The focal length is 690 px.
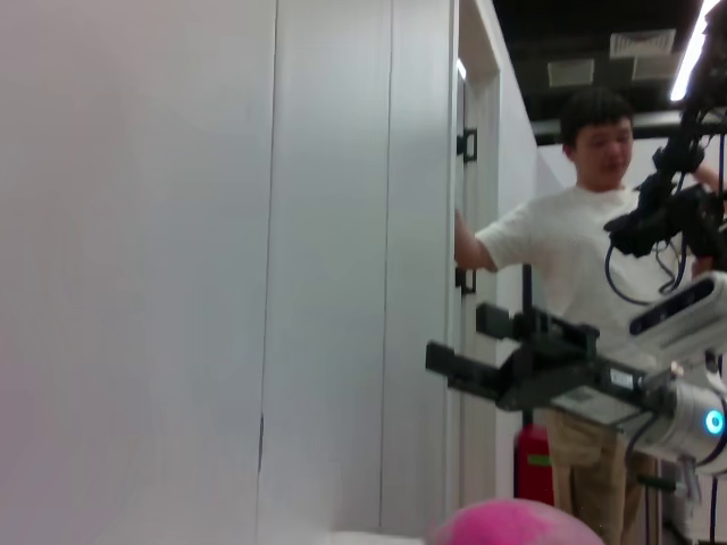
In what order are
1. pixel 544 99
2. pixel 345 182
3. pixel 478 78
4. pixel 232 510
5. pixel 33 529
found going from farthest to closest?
1. pixel 544 99
2. pixel 478 78
3. pixel 345 182
4. pixel 232 510
5. pixel 33 529

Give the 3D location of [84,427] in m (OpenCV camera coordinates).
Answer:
(-0.165, 0.093, 0.425)

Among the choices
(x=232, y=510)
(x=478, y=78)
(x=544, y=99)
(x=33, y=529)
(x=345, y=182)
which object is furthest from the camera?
(x=544, y=99)

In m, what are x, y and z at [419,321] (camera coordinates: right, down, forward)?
(0.100, 0.073, 1.085)

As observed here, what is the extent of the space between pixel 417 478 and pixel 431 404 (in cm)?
12.9

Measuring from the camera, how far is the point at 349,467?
0.818m

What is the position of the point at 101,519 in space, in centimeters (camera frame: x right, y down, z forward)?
(-15.9, 15.3, 43.7)

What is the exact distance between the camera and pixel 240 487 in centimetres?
60.1

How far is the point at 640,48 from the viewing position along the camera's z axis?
2814mm

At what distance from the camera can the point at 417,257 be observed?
3.555ft

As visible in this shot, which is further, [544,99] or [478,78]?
[544,99]

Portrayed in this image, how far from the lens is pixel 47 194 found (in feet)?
1.321

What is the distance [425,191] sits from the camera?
1.124 meters

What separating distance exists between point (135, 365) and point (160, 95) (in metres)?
0.193

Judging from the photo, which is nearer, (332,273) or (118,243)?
(118,243)

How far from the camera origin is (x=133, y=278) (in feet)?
1.532

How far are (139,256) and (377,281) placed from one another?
479mm

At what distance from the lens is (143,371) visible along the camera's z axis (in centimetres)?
47.6

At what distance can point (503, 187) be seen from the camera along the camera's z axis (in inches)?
75.91

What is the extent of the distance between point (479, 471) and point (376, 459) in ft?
3.336

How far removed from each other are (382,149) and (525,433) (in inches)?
63.16

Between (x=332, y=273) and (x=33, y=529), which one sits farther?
(x=332, y=273)

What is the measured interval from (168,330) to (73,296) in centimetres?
9.6
